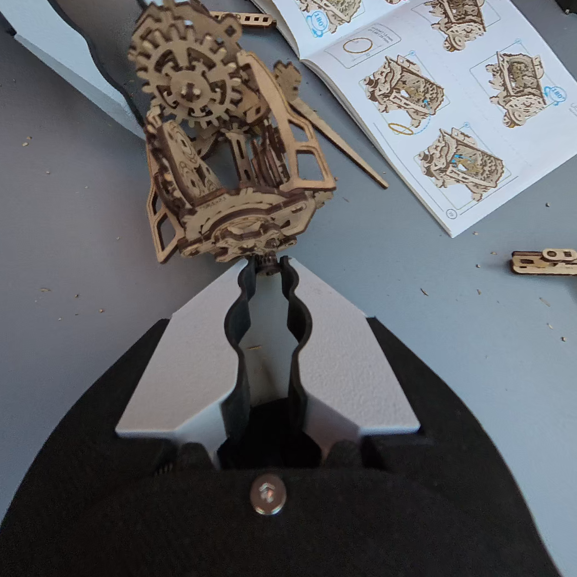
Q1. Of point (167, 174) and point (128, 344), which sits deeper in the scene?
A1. point (128, 344)

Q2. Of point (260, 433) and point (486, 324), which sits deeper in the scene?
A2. point (486, 324)

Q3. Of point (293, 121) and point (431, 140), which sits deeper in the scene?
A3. point (431, 140)

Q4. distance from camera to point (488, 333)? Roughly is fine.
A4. 16 cm

